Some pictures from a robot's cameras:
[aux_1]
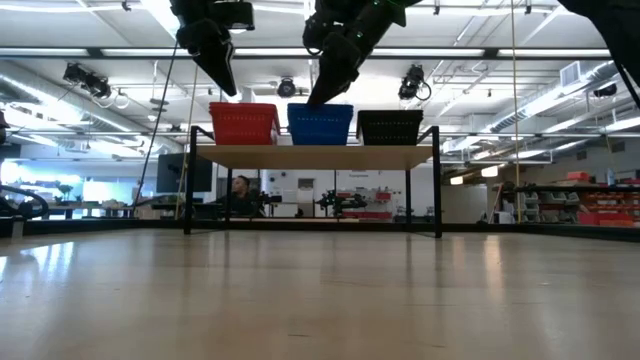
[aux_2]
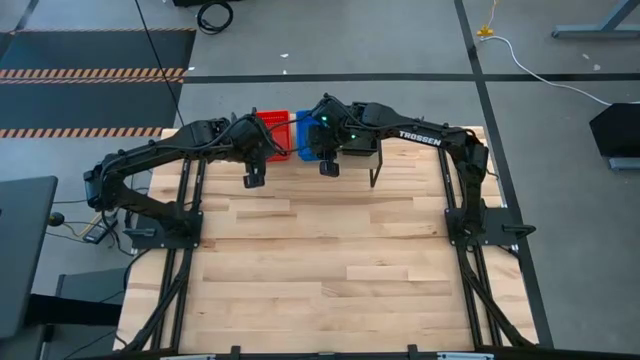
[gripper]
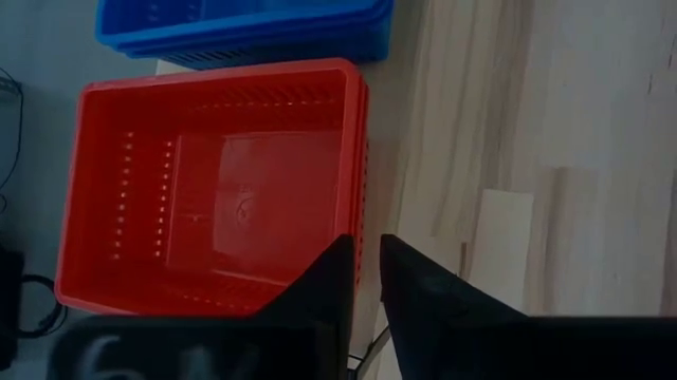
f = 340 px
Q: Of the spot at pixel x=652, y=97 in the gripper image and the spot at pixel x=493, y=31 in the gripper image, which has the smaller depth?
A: spot at pixel x=652, y=97 in the gripper image
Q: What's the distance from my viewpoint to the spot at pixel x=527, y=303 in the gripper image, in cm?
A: 28.8
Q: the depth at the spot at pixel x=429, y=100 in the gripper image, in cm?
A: 33.0
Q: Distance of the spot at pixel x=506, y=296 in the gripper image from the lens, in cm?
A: 29.4
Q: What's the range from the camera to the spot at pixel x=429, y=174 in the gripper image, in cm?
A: 32.4
